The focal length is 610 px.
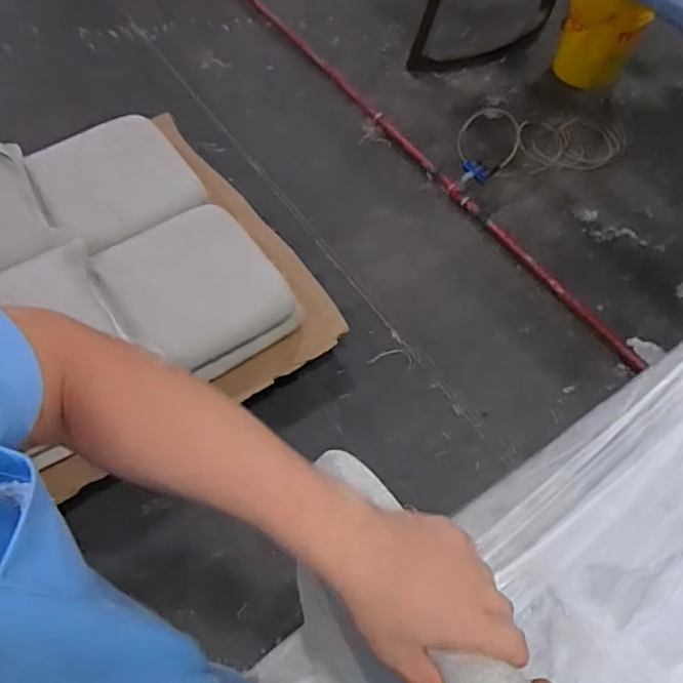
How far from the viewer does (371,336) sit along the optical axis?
69.54 inches

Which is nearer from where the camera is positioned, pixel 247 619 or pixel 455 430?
pixel 247 619

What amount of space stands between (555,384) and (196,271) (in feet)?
3.384

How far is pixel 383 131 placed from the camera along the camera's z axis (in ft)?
7.466

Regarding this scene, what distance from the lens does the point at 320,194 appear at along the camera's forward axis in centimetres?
207.6

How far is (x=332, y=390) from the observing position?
5.602ft

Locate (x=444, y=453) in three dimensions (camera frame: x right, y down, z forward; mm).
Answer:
(275, 300, 1616)

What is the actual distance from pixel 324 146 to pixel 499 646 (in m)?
2.044

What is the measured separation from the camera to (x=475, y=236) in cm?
197.6

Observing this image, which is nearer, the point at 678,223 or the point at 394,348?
the point at 394,348

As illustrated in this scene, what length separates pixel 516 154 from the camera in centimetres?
217.8

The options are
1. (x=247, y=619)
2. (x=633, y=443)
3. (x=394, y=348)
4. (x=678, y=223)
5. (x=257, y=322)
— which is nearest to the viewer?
(x=633, y=443)

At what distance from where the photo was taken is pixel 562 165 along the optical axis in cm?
221.9

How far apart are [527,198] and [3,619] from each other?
2123 millimetres

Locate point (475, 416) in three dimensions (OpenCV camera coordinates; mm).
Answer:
(365, 206, 1651)

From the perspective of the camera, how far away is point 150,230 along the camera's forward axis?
1613 millimetres

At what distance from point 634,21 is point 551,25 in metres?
0.349

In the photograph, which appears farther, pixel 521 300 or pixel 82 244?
pixel 521 300

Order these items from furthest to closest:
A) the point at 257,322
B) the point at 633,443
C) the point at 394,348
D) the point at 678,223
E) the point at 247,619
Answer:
the point at 678,223 → the point at 394,348 → the point at 257,322 → the point at 247,619 → the point at 633,443

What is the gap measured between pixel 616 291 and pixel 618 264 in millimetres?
125

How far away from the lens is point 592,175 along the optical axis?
2.212 meters

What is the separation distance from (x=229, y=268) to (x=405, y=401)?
23.68 inches

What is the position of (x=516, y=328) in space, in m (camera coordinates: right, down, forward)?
(0.517, -0.038, 1.791)
